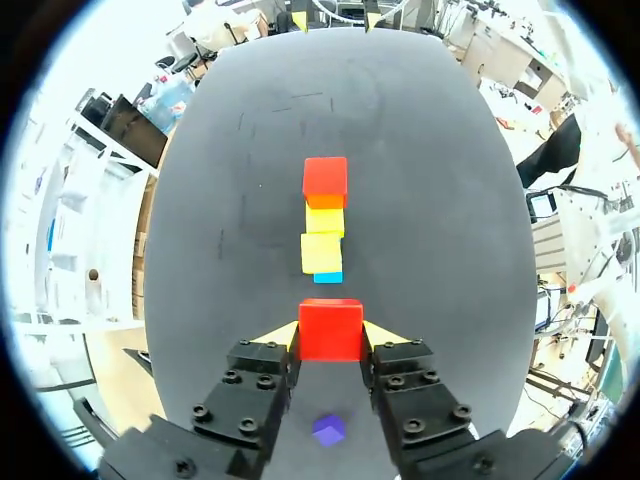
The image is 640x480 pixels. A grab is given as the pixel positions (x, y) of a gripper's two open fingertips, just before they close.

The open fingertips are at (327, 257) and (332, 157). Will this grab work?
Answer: Yes

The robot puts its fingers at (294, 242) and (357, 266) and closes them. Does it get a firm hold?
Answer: Yes

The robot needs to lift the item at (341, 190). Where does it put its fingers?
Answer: [[288, 214], [362, 220]]

